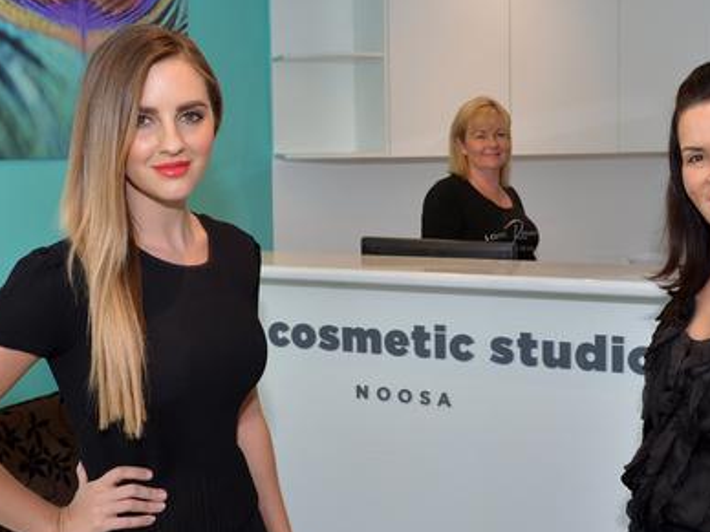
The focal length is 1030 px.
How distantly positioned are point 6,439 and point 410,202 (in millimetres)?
2592

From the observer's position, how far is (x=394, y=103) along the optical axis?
409 centimetres

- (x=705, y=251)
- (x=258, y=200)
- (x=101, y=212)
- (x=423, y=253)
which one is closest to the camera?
(x=101, y=212)

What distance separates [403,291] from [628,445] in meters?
0.58

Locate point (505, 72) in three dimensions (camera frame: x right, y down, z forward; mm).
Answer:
(629, -808, 4268)

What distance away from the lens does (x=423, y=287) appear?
2.27 meters

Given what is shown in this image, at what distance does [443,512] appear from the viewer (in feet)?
7.78

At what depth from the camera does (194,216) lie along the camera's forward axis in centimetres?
156

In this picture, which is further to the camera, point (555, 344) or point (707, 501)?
point (555, 344)

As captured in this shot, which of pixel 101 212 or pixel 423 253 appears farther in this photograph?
pixel 423 253

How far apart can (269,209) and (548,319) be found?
2371 millimetres

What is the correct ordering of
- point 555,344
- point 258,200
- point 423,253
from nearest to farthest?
1. point 555,344
2. point 423,253
3. point 258,200

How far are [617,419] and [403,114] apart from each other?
2217 mm

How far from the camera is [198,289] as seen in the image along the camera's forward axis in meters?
1.40

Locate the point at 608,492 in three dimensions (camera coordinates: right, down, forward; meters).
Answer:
(0.54, 0.48, 2.18)

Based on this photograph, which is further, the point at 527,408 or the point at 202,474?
the point at 527,408

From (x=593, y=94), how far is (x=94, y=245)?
138 inches

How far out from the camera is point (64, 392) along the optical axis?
4.41ft

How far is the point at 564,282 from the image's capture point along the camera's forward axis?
209 cm

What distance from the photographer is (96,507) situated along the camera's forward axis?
1340 millimetres

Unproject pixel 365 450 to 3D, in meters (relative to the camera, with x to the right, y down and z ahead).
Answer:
(0.02, 0.43, 2.44)

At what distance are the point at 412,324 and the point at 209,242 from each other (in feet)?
2.96

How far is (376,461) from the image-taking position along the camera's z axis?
2433mm
